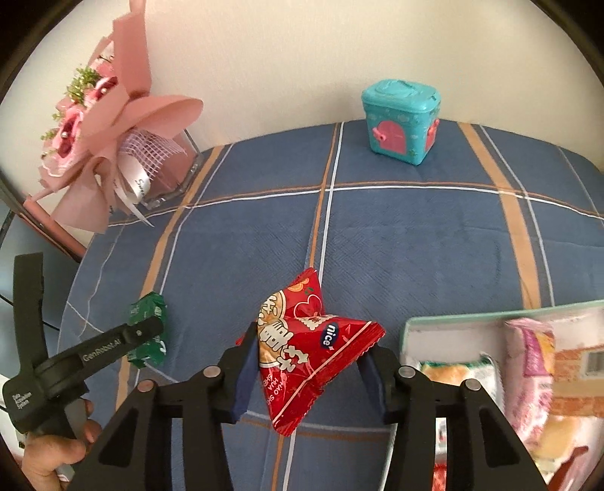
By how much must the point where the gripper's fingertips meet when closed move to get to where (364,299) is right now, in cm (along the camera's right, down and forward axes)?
(4.4, -1.0, 4.8)

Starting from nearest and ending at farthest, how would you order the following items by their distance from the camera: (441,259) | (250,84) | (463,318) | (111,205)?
(463,318) → (441,259) → (111,205) → (250,84)

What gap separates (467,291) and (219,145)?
0.452 m

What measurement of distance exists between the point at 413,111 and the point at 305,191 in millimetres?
147

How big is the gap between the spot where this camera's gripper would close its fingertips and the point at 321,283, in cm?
6.9

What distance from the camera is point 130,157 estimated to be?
0.676ft

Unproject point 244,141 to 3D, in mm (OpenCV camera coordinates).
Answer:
(-110, -222, 361)

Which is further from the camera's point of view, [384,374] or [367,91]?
[367,91]

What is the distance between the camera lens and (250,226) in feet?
0.805

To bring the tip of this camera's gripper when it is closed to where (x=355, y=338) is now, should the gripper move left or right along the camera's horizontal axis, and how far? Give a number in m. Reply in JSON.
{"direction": "right", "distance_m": 0.018}

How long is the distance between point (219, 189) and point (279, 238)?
14.8 centimetres

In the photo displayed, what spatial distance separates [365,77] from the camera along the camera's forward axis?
0.791 feet

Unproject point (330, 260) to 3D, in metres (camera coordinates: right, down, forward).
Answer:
(0.021, -0.004, 0.201)

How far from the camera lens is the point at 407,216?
0.655ft

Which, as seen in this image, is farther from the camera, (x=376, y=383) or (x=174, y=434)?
(x=174, y=434)

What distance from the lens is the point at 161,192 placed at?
0.328m

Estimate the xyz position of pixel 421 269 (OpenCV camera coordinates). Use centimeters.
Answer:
(9.5, 0.3, 17.4)

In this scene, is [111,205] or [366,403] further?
[111,205]

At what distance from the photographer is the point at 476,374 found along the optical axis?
9.1cm

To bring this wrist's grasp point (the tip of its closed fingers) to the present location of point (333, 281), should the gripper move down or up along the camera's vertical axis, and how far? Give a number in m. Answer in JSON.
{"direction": "up", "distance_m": 0.023}

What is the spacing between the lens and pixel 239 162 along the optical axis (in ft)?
1.061

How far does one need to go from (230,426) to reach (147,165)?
30.1 centimetres

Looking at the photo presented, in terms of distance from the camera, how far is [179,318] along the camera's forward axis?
8.60 inches

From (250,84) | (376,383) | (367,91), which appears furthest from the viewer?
(250,84)

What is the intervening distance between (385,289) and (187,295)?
201 mm

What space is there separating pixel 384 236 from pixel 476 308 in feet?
0.333

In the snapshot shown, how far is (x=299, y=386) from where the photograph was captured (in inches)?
3.45
